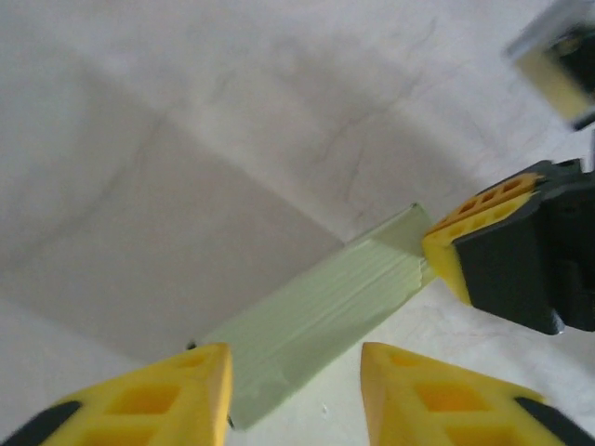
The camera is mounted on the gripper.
Question: Depth reading at the surface at (319, 175)? A rough figure will do.
Answer: 32 centimetres

Question: Distance between the surface at (490, 277) and the surface at (285, 144) please
A rough figure will do.
Answer: 21 centimetres

Question: Depth of the surface at (33, 89) from the viewer? A rough figure will do.
Answer: 28 centimetres

Question: I'd like the distance from the camera to the surface at (350, 341). A rough figure will do.
Answer: 18 centimetres

Question: Report the point-to-point distance between the surface at (360, 319) and the surface at (319, 175). A rough figure will do.
Answer: 17 centimetres

Question: If I'm looking through this camera, how far away is the surface at (285, 144)? A rough figure will do.
Answer: 33 centimetres

Question: Seen from the camera, which is farther off, the surface at (564, 412) or the surface at (360, 319)?
Answer: The surface at (564, 412)

